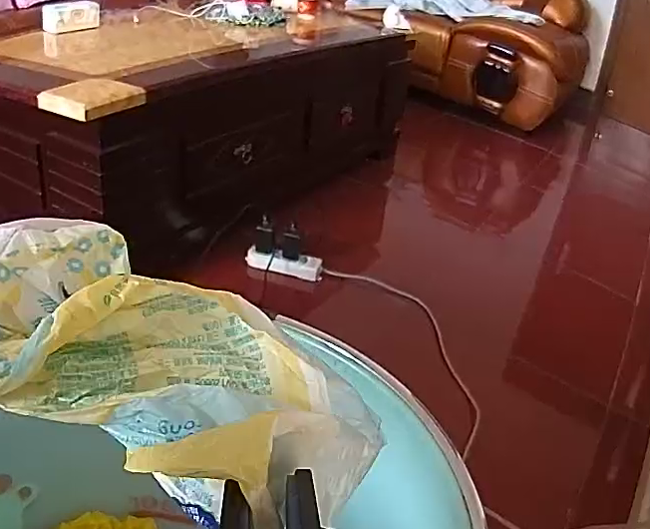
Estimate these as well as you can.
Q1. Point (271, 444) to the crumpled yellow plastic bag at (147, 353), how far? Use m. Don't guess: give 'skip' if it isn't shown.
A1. Around 0.036 m, point to point.

